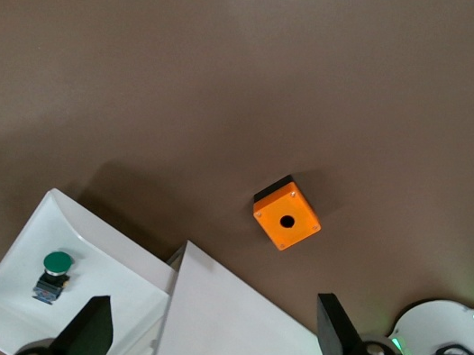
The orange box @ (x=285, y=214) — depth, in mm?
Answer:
514
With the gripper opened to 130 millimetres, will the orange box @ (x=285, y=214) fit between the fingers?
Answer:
Yes.
